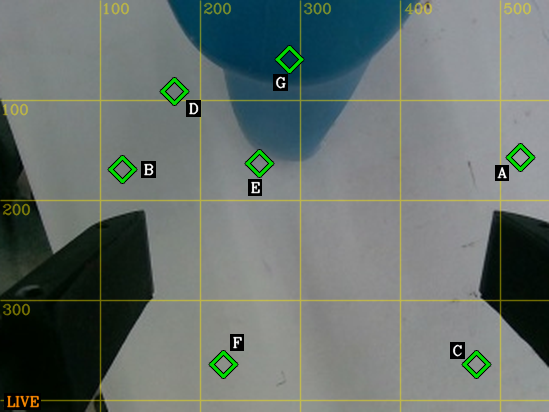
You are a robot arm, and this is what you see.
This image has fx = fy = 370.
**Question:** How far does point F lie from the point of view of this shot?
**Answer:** ~21.2cm

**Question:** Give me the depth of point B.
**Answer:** ~21.3cm

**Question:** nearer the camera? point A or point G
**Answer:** point G

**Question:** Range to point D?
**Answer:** ~21.1cm

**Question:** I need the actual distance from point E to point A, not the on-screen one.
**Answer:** ~14.6cm

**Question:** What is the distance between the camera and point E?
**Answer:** ~21.0cm

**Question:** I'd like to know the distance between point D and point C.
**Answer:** ~22.9cm

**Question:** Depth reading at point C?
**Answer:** ~20.7cm

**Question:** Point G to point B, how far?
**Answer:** ~17.1cm

